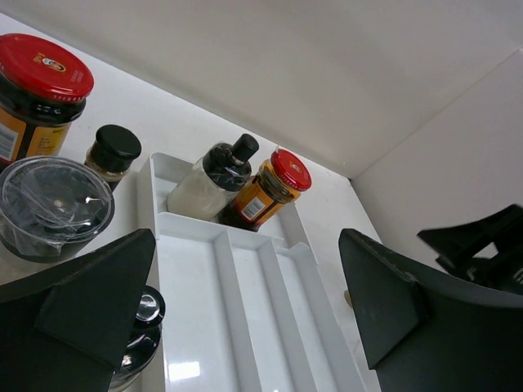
How far is the small dark bottle at pixel column 117, row 147 from the end effector fingertips?
A. 1.0 inches
B. 7.3 inches
C. 3.7 inches
D. 1.9 inches
-> B. 7.3 inches
how far ahead along the gripper direction is the red-lidded jar at pixel column 46, row 83
A. 1.1 inches
B. 5.1 inches
C. 2.3 inches
-> B. 5.1 inches
The round red lid at pixel column 289, row 167, left of the hand or right of it?
A. right
B. left
-> A. right
Q: lateral offset of the red-lidded jar at pixel column 46, row 83 from the end effector's fingertips.
A. 5.8 inches to the right
B. 5.8 inches to the left
-> B. 5.8 inches to the left
how far is the round red lid at pixel column 289, row 167 in front of gripper along the direction its pointing
A. 8.0 inches
B. 1.8 inches
C. 3.8 inches
-> A. 8.0 inches
